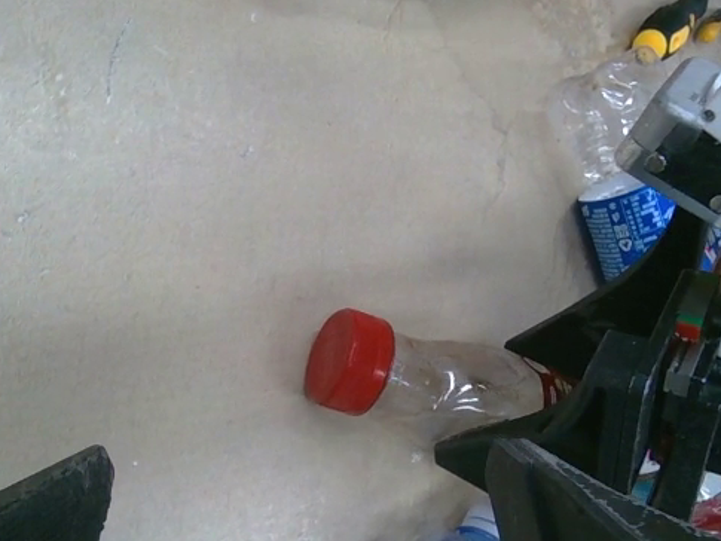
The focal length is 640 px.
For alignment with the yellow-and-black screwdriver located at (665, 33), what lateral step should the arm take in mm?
right 213 millimeters
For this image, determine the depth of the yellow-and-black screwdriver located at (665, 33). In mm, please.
406 millimeters
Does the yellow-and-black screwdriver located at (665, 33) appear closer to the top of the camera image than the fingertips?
yes
